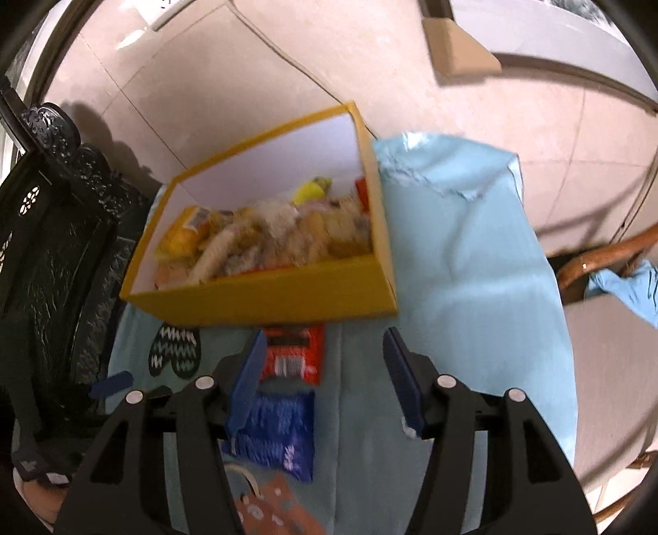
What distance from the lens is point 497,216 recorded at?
0.25m

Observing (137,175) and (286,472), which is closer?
(286,472)

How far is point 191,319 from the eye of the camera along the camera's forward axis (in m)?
0.28

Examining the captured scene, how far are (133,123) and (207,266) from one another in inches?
13.97

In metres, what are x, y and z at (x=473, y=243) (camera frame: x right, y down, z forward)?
(0.162, -0.029, 0.244)

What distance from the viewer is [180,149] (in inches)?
15.06

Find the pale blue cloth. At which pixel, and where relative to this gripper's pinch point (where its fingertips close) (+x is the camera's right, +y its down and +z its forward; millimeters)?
[452, 255], offset (136, -51, 119)

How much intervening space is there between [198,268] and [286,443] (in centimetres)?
21.0

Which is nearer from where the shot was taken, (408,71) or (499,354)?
(499,354)

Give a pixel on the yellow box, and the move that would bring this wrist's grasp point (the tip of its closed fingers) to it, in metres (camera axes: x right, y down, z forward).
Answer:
(263, 296), offset (-0.052, -0.014, 0.074)

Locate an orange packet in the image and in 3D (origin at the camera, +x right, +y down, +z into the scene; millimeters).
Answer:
(294, 356), at (-31, 86, 240)

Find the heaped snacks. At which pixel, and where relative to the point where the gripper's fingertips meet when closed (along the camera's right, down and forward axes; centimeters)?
[280,235], offset (-4.7, -7.1, 12.1)

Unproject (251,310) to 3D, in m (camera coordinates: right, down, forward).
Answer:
(-0.072, 0.039, 0.235)

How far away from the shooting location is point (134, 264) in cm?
27.7

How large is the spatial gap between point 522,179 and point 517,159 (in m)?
0.03

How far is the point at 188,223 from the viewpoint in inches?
11.48

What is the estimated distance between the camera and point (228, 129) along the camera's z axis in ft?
1.18

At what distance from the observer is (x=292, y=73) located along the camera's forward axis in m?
0.28

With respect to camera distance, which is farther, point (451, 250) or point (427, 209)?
point (427, 209)

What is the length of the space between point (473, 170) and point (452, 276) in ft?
0.53

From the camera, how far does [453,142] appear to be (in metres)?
0.30
